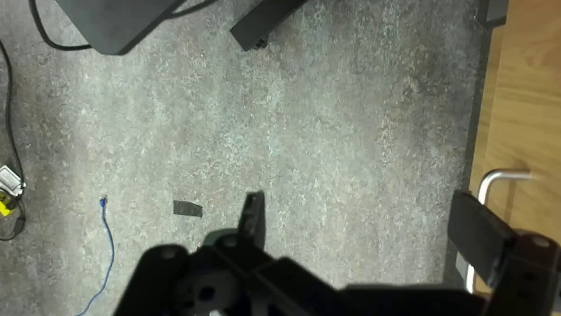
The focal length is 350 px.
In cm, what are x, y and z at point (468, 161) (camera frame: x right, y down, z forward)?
(52.4, 0.9, 97.2)

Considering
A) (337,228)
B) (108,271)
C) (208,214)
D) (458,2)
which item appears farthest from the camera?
(108,271)

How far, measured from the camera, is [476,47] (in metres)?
0.914

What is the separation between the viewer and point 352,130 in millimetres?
1012

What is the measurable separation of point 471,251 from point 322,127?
0.897m

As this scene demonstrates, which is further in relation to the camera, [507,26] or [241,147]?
[241,147]

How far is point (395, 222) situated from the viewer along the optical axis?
1045 millimetres

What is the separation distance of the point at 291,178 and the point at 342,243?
10.23 inches

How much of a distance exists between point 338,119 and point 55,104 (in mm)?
909

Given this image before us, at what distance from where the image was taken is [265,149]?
1.071 m

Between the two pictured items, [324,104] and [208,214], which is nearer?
[324,104]

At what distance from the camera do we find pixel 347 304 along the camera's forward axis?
3.08 inches

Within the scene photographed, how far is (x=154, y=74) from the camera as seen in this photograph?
108.3 centimetres

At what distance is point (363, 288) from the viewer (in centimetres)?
9.5

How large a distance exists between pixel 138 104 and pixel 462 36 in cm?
95.4

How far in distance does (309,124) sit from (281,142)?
0.100 m

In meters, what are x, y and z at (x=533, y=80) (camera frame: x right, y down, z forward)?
(0.183, -0.056, 0.251)

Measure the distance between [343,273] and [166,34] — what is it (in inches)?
35.81

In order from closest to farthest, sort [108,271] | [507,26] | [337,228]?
[507,26], [337,228], [108,271]

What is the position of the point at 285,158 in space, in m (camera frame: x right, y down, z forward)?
(0.016, 0.002, 1.066)

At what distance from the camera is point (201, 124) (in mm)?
1091

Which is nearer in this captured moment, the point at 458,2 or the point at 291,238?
the point at 458,2

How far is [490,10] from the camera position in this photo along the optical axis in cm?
81.7
